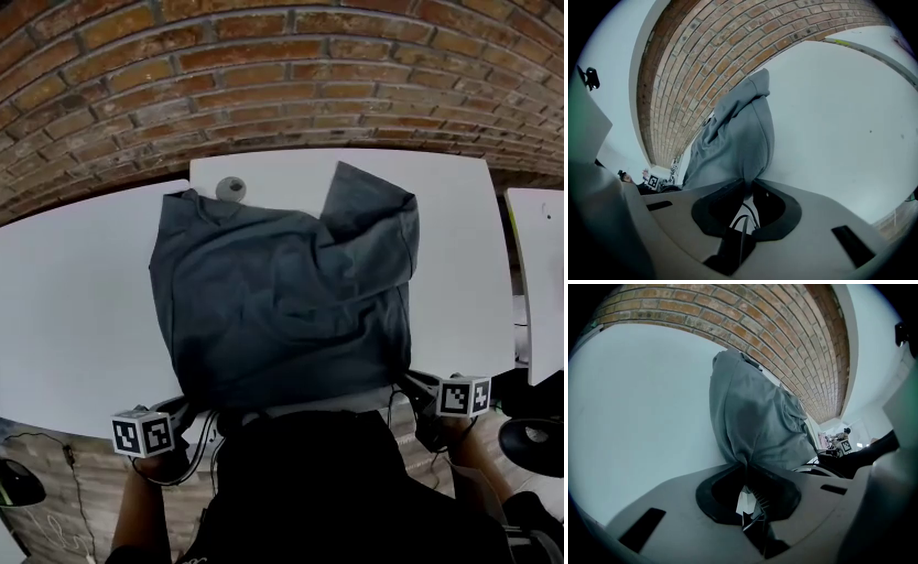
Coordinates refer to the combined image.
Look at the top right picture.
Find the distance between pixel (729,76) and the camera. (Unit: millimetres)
Close to 440 millimetres.
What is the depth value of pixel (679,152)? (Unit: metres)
It's 1.094 metres away.
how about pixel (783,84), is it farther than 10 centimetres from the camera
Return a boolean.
True
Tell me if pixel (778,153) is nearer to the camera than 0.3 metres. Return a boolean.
True
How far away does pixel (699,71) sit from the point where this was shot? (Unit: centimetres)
37.8 centimetres, roughly.
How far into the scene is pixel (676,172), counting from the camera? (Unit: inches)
About 38.4 inches.
